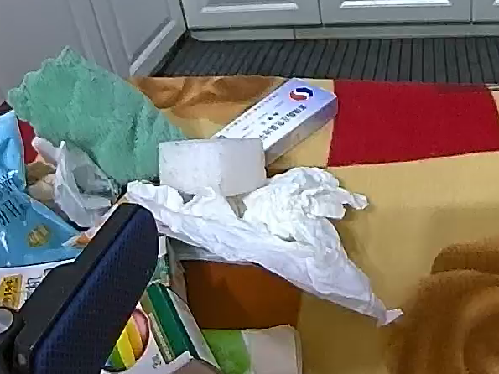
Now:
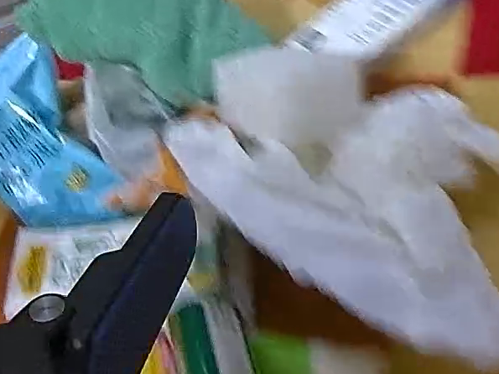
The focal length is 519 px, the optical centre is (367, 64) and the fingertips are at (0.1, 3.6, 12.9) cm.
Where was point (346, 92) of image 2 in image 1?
[257, 163]
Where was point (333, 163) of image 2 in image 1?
[246, 210]
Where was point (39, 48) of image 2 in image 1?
[12, 130]
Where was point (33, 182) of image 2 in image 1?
out of view
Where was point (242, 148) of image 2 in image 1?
[181, 197]
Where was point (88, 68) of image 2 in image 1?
[61, 145]
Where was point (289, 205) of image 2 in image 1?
[222, 226]
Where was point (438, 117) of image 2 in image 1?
[319, 181]
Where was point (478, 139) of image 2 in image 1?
[348, 195]
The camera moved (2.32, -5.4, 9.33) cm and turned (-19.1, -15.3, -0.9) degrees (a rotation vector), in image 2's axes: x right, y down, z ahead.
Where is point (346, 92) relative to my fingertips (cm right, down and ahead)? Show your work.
In image 1: (257, 163)
Lens distortion: small
Without the rotation = (257, 163) rotated by (19.1, 15.3, 0.9) degrees = (399, -14)
Shift in y = -14 - 92 = -106 px
Pixels from centre = -14 - 64 = -78 px
Depth = (focal length * move down - pixels from centre * move ahead) / shift = (519 * (-5.4) - (-78) * 9.33) / (-106) = (-2802.6 - (-727.74)) / (-106) = -2074.86 / (-106) = 19.6 cm
Right of the camera = (x - centre x) * depth / focal length = (346 - 367) * 19.6 / 519 = -0.8 cm
Down from the camera = (y - centre y) * depth / focal length = (92 - 64) * 19.6 / 519 = 1.1 cm
From the fingertips = (right, down, depth) - fingertips = (-0.8, 1.1, 19.6) - (0.1, 3.6, 12.9) = (-0.9, -2.5, 6.7) cm
Would closing now pinch that exact spot? no
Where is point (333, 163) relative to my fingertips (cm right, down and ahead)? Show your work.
In image 1: (246, 210)
Lens distortion: small
Without the rotation = (246, 210) rotated by (19.1, 15.3, 0.9) degrees = (389, 30)
Shift in y = 30 - 163 = -133 px
Pixels from centre = 30 - 64 = -34 px
Depth = (focal length * move down - pixels from centre * move ahead) / shift = (519 * (-5.4) - (-34) * 9.33) / (-133) = (-2802.6 - (-317.22)) / (-133) = -2485.38 / (-133) = 18.7 cm
Right of the camera = (x - centre x) * depth / focal length = (333 - 367) * 18.7 / 519 = -1.2 cm
Down from the camera = (y - centre y) * depth / focal length = (163 - 64) * 18.7 / 519 = 3.6 cm
From the fingertips = (right, down, depth) - fingertips = (-1.2, 3.6, 18.7) - (0.1, 3.6, 12.9) = (-1.3, 0.0, 5.8) cm
Would closing now pinch that exact spot? no
